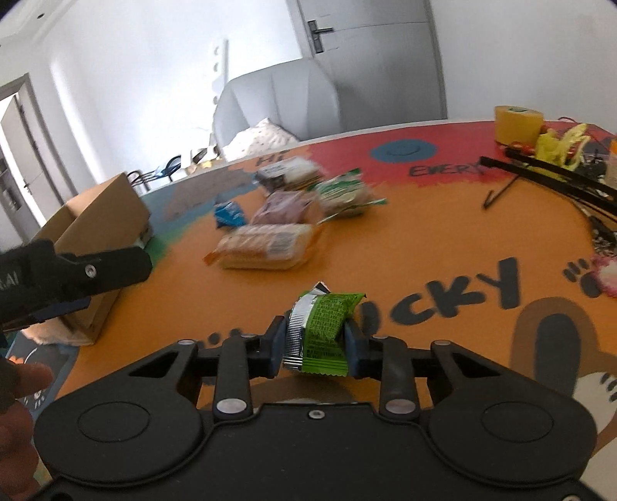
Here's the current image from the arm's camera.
the spot at pixel (178,191) camera depth: 494 millimetres
the spot at pixel (326,37) vs the spot at pixel (351,212) depth delta: 1195 millimetres
farther from lens, the spot at pixel (193,271) or the spot at pixel (232,297): the spot at pixel (193,271)
lens-to-spot at pixel (354,374) distance: 95 millimetres
the spot at pixel (271,135) depth estimate: 954 millimetres
